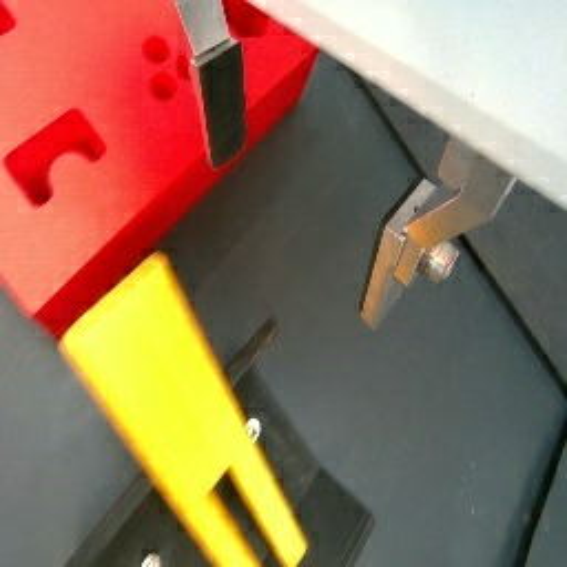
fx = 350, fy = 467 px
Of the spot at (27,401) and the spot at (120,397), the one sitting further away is the spot at (27,401).
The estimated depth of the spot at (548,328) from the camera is 0.299 m.
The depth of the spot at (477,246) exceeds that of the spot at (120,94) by 0.113 m.
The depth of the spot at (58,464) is 0.186 m.
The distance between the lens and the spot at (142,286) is 0.120 m.
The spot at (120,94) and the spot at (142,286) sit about 0.116 m from each other.
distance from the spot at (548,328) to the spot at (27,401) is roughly 0.391 m
